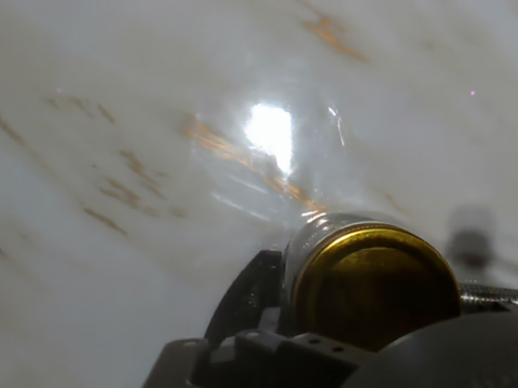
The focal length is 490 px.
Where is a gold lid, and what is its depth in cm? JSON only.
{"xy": [377, 285], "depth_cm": 20.1}
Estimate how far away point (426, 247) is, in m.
0.204
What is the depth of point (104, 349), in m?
0.287
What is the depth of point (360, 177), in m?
0.295
